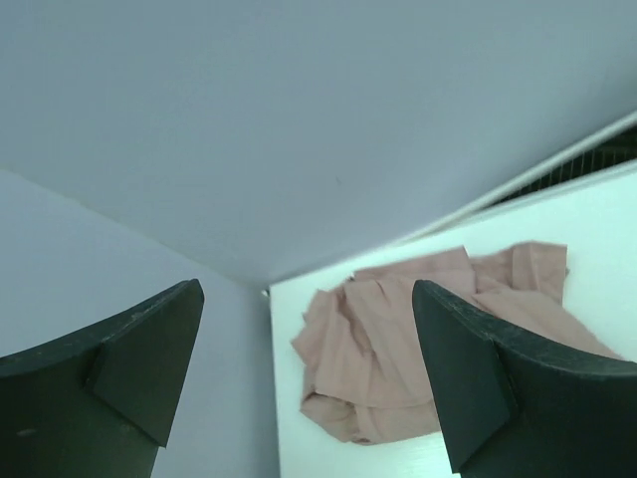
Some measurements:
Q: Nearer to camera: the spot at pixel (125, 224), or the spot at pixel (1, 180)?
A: the spot at pixel (1, 180)
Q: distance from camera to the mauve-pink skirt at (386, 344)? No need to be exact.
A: 38 cm
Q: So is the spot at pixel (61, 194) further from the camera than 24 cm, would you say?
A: yep
